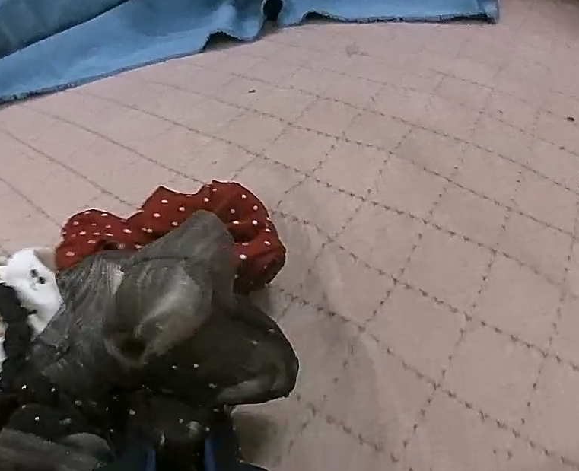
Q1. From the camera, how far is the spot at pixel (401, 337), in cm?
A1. 16.7 centimetres

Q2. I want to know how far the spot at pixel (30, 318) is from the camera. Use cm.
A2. 14.6 centimetres

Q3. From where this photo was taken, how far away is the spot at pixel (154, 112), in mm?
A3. 310 millimetres

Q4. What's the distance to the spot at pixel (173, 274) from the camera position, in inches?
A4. 4.2 inches

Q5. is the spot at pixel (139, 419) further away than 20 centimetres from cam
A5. No

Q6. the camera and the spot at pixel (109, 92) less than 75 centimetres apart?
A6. Yes

